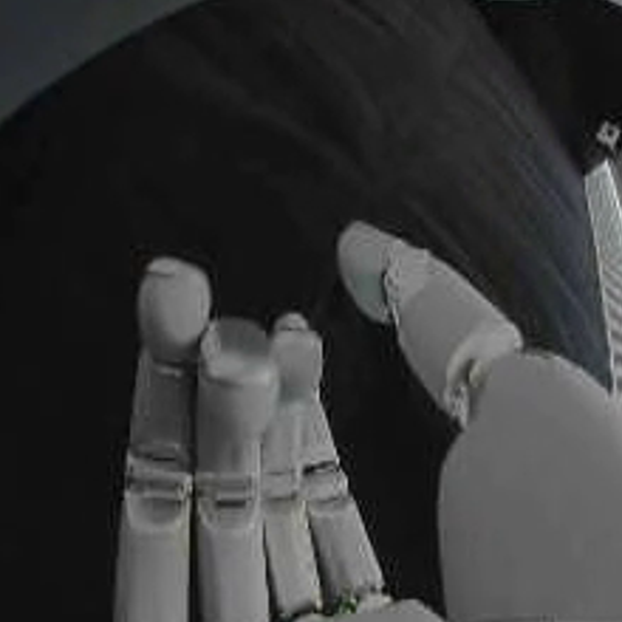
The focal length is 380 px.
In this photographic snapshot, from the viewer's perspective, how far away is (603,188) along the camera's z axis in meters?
2.076

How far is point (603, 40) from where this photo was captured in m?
1.659

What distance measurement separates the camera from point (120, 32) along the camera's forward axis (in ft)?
0.944

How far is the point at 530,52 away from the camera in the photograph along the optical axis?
196.4cm

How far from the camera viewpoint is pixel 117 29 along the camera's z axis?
28.0 centimetres
